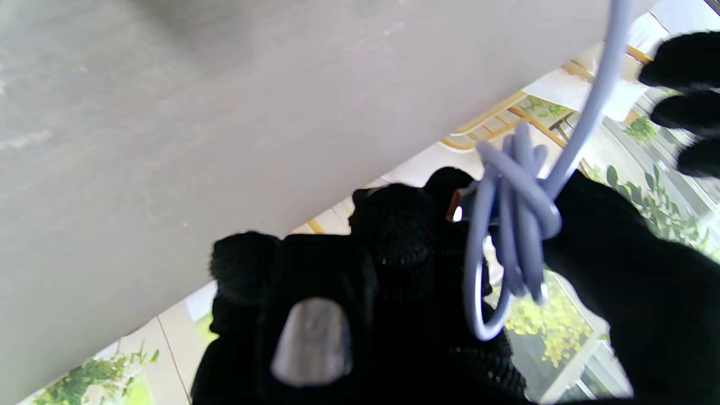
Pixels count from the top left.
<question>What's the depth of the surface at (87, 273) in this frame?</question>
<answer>~20.7 centimetres</answer>
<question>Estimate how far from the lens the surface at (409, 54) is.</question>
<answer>~22.2 centimetres</answer>
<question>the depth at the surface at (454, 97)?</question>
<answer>~38.5 centimetres</answer>
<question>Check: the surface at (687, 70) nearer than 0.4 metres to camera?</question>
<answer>yes</answer>
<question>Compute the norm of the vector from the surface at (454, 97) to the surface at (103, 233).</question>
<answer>~36.8 centimetres</answer>
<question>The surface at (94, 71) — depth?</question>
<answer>~10.1 centimetres</answer>
